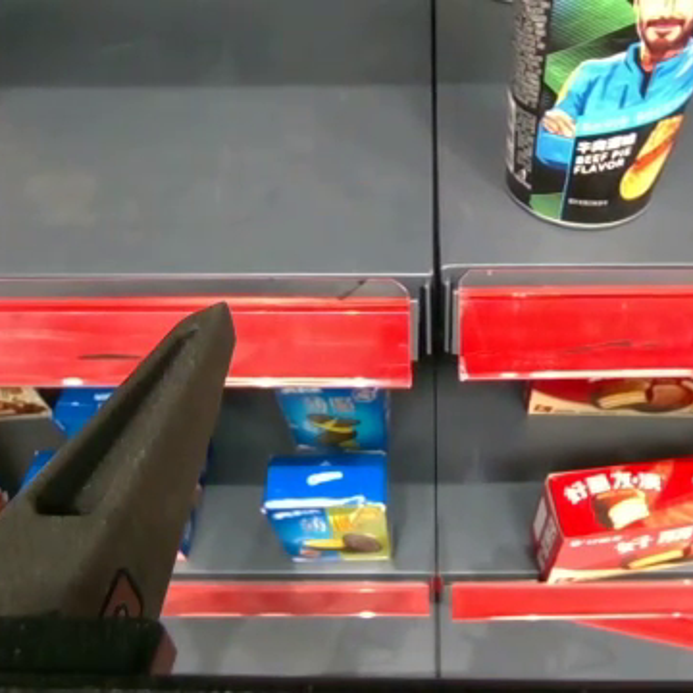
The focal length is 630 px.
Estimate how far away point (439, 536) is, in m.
0.590
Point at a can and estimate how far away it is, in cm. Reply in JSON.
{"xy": [611, 54], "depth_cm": 22.0}
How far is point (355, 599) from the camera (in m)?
0.560
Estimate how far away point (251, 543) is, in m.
0.565
